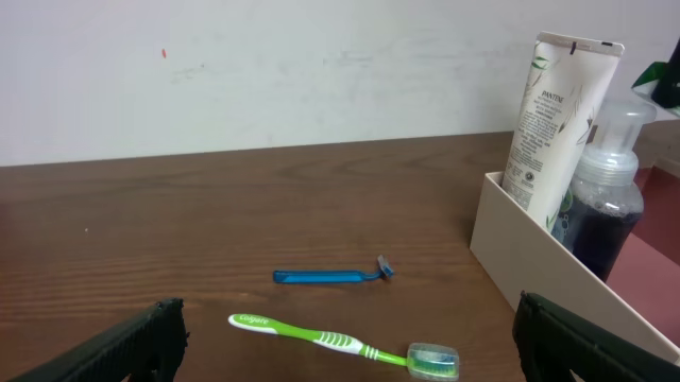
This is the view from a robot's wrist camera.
To centre the tube in the shot, which way should the camera pan, right or left? Right.
Is the tube inside a full-height crop that spans from the image's right edge to the gripper? Yes.
